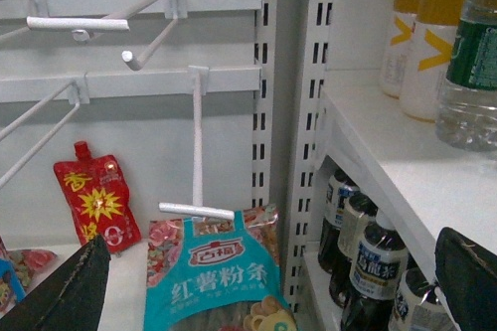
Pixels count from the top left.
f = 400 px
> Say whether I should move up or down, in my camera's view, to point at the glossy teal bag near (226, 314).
down
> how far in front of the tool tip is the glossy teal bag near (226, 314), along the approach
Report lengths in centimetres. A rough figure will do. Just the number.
22
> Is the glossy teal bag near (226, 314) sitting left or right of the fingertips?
left
